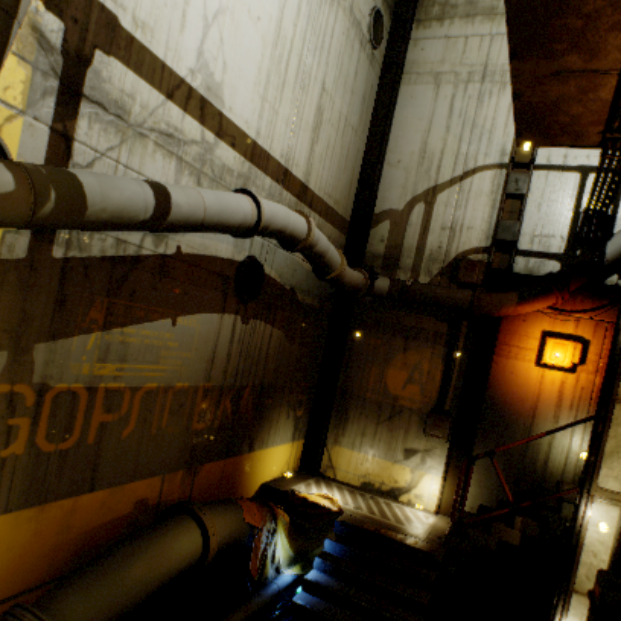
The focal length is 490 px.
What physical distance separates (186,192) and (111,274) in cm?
154

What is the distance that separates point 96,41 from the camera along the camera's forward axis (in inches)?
214

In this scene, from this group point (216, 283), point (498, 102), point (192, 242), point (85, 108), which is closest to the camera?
point (85, 108)

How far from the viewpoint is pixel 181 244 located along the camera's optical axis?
700 centimetres

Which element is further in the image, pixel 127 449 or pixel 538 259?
pixel 538 259

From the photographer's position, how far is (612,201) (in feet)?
30.5

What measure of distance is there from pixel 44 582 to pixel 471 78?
12.5 meters

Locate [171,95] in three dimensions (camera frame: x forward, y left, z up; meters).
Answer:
(6.45, 1.75, 2.69)

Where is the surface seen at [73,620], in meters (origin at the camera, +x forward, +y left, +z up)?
(4.65, 2.36, -3.09)

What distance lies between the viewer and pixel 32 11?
4803 millimetres

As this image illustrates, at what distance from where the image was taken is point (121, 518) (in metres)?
6.67

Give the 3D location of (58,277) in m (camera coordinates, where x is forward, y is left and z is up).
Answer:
(5.36, 2.72, 0.33)

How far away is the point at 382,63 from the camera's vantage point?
12354mm

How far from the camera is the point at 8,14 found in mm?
4164

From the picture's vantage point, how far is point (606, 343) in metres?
9.64

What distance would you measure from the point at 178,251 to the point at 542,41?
16.7ft

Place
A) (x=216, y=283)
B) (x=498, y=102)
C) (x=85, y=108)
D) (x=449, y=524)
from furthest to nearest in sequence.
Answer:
(x=498, y=102)
(x=449, y=524)
(x=216, y=283)
(x=85, y=108)

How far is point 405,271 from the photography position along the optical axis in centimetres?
1160

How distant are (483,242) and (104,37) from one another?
825 cm

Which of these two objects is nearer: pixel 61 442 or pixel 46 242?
pixel 46 242

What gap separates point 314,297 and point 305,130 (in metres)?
3.47

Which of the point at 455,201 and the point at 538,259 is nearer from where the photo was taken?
the point at 538,259

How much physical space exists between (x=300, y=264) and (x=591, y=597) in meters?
7.61
